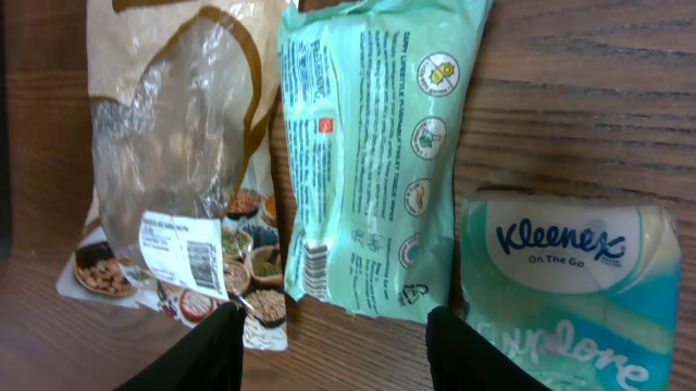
Which is further off, the spot at (413, 342) or the spot at (393, 21)? spot at (413, 342)
Which is further off, the spot at (328, 62) or the spot at (446, 317)? spot at (328, 62)
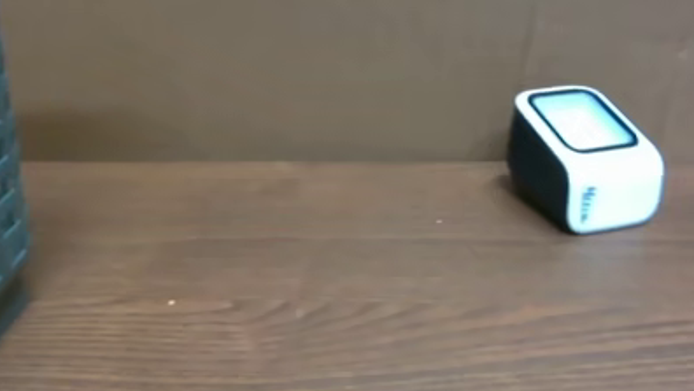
Which is further off, the spot at (354, 302) or the spot at (496, 242)? spot at (496, 242)
Which is further off, the spot at (309, 362) or the spot at (658, 35)? spot at (658, 35)
